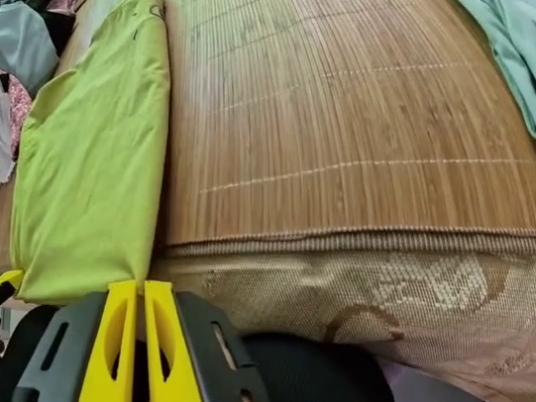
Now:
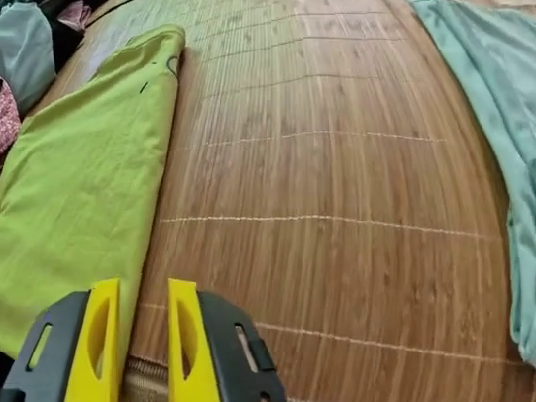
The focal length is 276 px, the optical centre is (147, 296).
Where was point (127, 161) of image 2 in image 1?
[144, 89]
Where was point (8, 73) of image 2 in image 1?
[12, 67]
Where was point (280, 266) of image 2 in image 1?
[305, 122]
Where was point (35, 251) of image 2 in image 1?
[73, 193]
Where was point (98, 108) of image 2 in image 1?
[107, 63]
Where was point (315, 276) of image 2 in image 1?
[339, 120]
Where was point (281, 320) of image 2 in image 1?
[320, 163]
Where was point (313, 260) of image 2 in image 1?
[333, 109]
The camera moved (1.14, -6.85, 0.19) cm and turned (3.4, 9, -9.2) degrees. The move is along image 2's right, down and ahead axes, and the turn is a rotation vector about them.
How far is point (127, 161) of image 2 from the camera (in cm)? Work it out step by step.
Same point in image 1: (144, 89)
Lens distortion: too large to triangulate
Depth ~ 24.4 cm
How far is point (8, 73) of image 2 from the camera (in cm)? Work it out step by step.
Same point in image 1: (12, 67)
Lens distortion: too large to triangulate
Depth ~ 48.7 cm
